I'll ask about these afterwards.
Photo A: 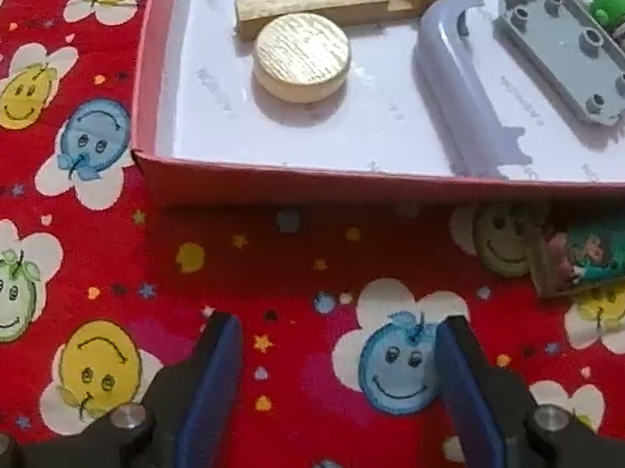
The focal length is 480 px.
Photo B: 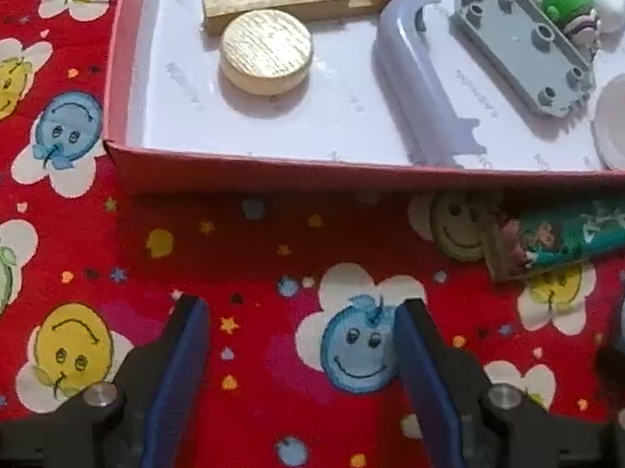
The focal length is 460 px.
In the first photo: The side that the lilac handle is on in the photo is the right.
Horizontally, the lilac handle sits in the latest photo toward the right.
